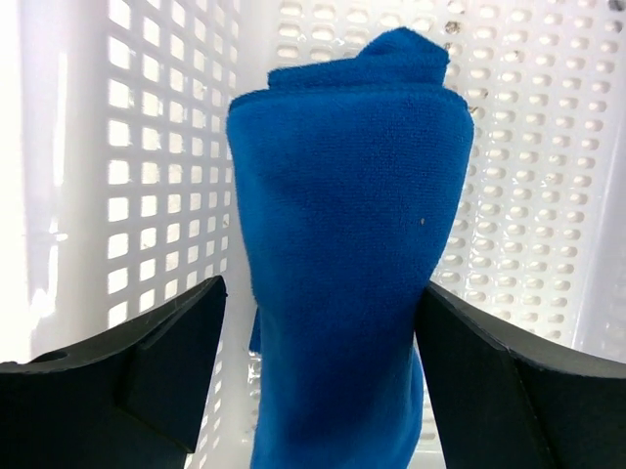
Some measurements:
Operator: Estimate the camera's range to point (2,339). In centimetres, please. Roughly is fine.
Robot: 20 centimetres.
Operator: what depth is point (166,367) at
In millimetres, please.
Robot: 95 millimetres.
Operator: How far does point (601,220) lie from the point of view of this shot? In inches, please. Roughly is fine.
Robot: 8 inches.
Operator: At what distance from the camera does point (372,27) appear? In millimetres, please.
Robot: 186 millimetres.
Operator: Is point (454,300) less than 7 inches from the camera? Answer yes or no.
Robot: Yes.
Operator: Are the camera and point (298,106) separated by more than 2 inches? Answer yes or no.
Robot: Yes.
